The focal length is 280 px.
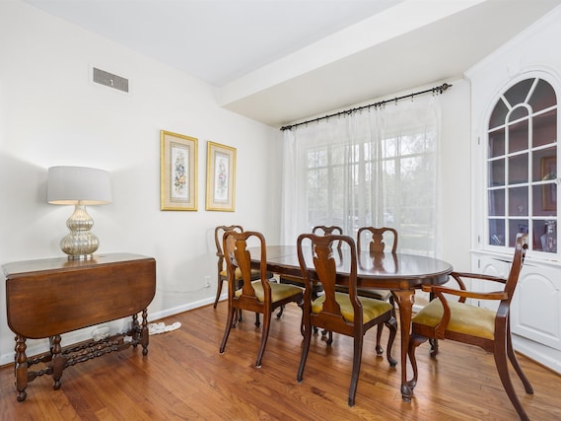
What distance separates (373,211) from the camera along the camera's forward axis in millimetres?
3276

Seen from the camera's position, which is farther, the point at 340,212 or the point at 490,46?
the point at 340,212

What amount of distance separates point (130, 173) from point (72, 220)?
0.76 m

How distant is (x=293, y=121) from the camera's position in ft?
13.9

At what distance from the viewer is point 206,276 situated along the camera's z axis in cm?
349

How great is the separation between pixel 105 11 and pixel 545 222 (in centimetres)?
381

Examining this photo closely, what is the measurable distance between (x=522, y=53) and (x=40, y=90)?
12.5 feet

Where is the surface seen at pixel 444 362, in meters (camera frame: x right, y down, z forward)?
(1.20, 1.12, 2.00)

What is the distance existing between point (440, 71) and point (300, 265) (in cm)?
235

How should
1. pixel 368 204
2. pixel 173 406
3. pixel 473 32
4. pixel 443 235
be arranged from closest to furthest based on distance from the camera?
1. pixel 173 406
2. pixel 473 32
3. pixel 443 235
4. pixel 368 204

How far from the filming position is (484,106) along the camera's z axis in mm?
2510

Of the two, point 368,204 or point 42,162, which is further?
point 368,204

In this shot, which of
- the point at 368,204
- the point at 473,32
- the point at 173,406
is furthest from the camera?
the point at 368,204

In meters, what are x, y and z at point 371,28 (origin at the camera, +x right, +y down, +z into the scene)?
(0.75, -1.50, 2.28)

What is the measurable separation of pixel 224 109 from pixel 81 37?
1.57 metres

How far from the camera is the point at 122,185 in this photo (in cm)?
278

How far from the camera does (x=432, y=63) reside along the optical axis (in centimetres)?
252

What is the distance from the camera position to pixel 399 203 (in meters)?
3.09

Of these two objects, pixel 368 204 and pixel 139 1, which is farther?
pixel 368 204

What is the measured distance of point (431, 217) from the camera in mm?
2886

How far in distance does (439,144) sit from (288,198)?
210cm

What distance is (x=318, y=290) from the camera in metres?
2.65

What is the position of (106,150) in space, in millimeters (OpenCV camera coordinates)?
(-1594, -554, 2674)
